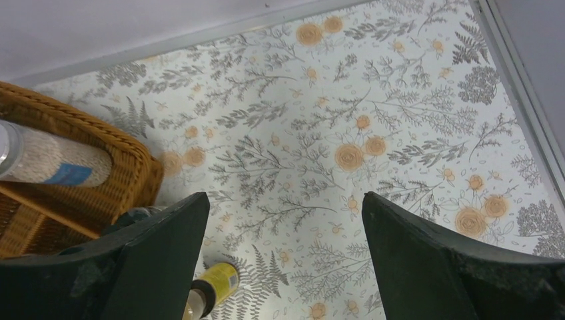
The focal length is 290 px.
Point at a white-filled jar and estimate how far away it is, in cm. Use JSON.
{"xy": [44, 158], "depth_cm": 30.7}
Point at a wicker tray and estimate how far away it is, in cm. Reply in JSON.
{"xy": [55, 217], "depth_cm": 35.4}
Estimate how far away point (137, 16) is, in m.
0.417
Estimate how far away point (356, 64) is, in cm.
43.4
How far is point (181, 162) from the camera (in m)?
0.423
